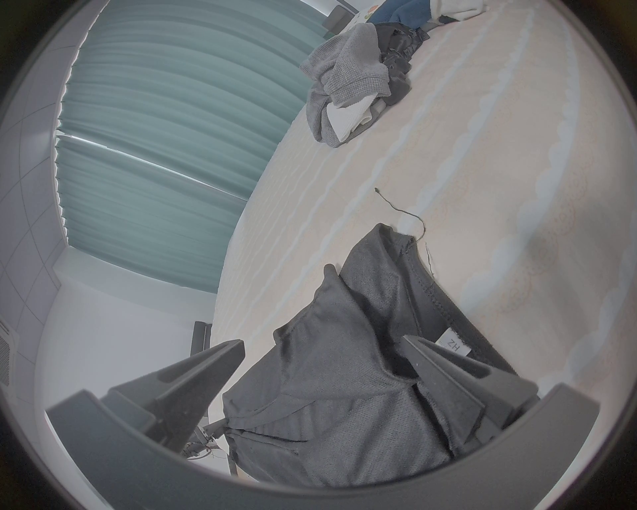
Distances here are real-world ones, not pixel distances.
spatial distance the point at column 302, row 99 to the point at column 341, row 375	159.5 cm
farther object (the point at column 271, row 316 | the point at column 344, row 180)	the point at column 271, row 316
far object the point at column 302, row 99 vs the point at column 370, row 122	the point at column 302, row 99
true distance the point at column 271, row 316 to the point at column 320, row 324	15.8 cm
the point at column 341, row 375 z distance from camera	11.6 cm
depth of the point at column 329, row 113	24.8 cm
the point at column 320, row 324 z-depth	16.5 cm
